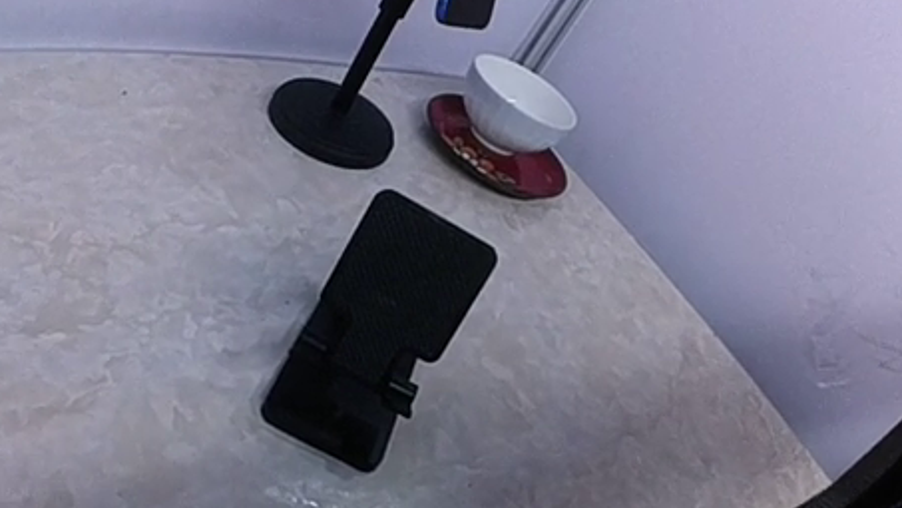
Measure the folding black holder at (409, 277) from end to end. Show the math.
Physical size ~ 13.5 cm
Endpoints: (314, 446), (441, 218)
Apparent size = sqrt((441 - 314)**2 + (446 - 218)**2) = 261 px
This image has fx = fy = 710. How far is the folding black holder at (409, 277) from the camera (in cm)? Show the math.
Depth = focal length * physical size / apparent size = 710 * 13.5 / 261 = 36.7 cm
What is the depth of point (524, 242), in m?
0.615
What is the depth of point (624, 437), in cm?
50.2
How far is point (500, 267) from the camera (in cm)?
56.7
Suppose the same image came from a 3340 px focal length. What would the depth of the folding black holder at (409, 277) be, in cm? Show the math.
Depth = focal length * physical size / apparent size = 3340 * 13.5 / 261 = 172.8 cm
